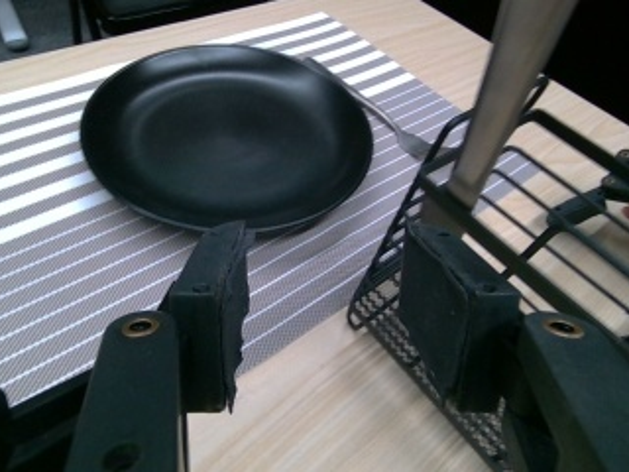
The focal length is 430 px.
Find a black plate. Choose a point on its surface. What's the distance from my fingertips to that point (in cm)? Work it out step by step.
Where the fingertips would meet: pixel (327, 264), depth ~ 11.4 cm
Black plate: pixel (225, 136), depth ~ 32.9 cm
Forward = object depth - fingertip depth = 32.9 - 11.4 = 21.5 cm
Right of the fingertips ~ -6.0 cm
Down from the fingertips ~ -8.4 cm
Distance = sqrt(forward**2 + right**2 + down**2) = sqrt(21.5**2 + (-6.0)**2 + (-8.4)**2) = 23.8 cm
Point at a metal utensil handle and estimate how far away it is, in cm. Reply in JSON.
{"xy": [531, 20], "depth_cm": 8.4}
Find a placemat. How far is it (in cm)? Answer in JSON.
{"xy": [16, 260], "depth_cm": 25.4}
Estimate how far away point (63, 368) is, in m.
0.220
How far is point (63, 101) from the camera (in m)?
0.345
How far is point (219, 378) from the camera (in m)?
0.078
